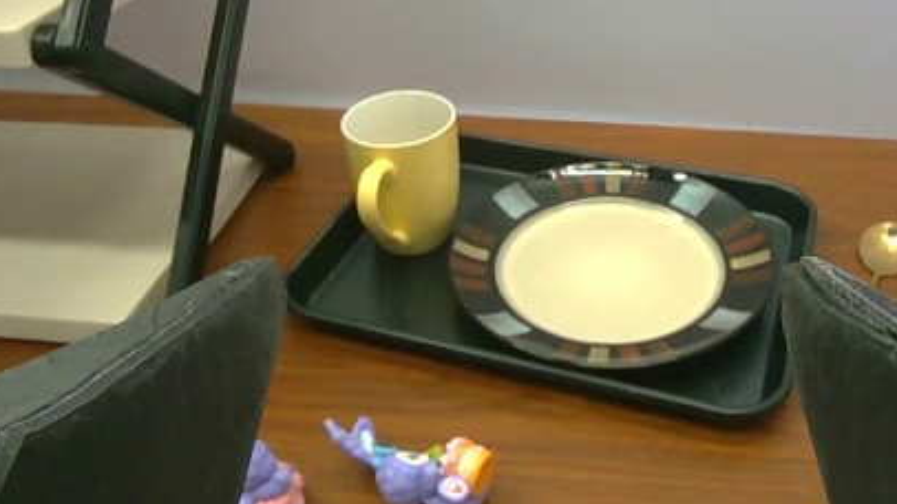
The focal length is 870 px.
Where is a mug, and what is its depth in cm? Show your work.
Position in the image: (400, 133)
Opposite edges: (394, 91), (413, 256)
Size in pixels = √((413 - 394)² + (256 - 91)²) = 166 px
Physical size ≈ 12.1 cm
Depth = focal length × physical size / size in pixels = 870 × 12.1 / 166 = 63.4 cm
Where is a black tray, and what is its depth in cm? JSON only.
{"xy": [363, 290], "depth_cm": 61.5}
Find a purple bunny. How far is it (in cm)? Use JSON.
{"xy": [412, 478], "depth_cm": 44.5}
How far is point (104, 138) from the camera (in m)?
0.761
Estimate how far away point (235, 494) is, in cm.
12.9
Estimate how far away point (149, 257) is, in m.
0.614
